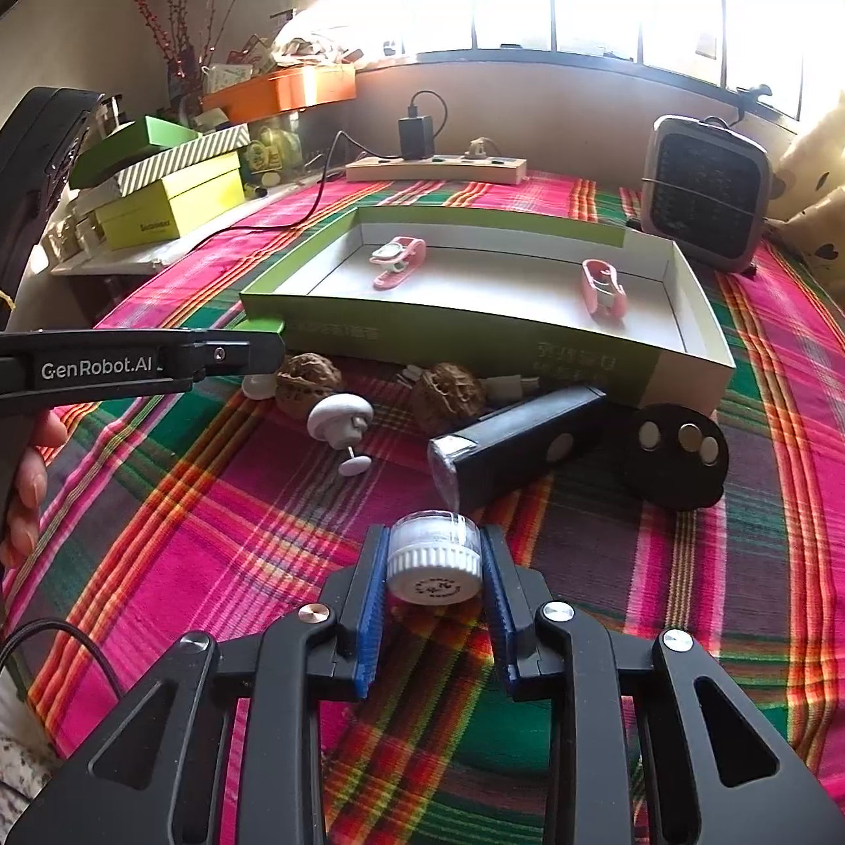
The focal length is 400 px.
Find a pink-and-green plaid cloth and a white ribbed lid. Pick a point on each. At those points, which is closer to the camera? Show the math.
Pink-and-green plaid cloth: pixel (199, 509), depth ≈ 14.3 cm
White ribbed lid: pixel (434, 546), depth ≈ 10.3 cm
Comparison: 10.3 < 14.3
Closer: white ribbed lid
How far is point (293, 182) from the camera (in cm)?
54.7
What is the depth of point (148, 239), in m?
0.45
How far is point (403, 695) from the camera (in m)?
0.10
